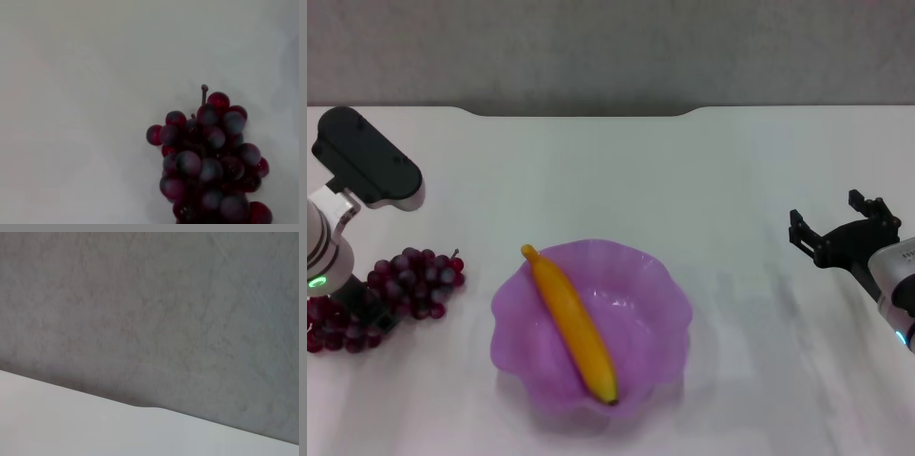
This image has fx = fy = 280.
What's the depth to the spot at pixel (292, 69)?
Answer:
Approximately 221 mm.
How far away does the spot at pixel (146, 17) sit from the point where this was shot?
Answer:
Somewhere near 262 mm.
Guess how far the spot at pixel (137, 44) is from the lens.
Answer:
Estimated at 258 mm.
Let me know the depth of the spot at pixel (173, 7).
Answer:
258 mm or so.
